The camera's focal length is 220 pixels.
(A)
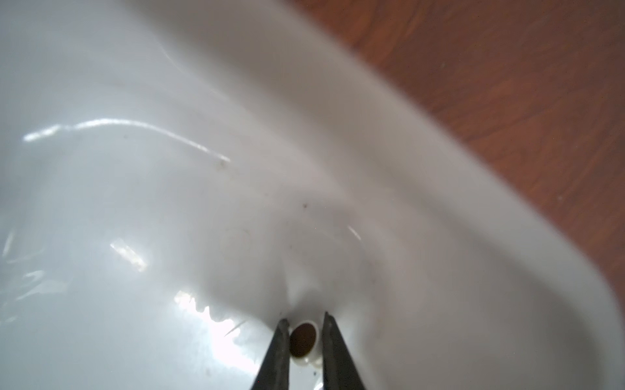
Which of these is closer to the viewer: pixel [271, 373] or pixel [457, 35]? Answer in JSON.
{"value": "pixel [271, 373]"}
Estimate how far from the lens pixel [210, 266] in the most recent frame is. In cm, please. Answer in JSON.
{"value_cm": 8.6}
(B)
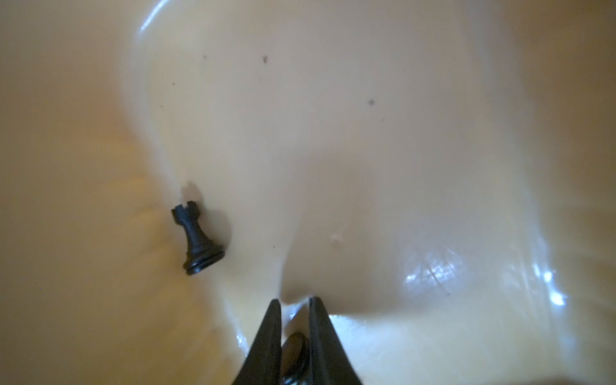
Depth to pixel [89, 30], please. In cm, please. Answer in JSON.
{"value_cm": 8.0}
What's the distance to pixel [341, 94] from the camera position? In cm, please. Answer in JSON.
{"value_cm": 7.9}
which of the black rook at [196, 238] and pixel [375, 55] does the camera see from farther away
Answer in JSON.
{"value": "black rook at [196, 238]"}
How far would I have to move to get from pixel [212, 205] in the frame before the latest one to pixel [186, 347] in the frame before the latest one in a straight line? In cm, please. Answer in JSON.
{"value_cm": 5.6}
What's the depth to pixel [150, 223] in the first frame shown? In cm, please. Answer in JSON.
{"value_cm": 7.7}
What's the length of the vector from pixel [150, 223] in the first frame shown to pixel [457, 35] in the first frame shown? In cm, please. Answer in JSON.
{"value_cm": 13.4}
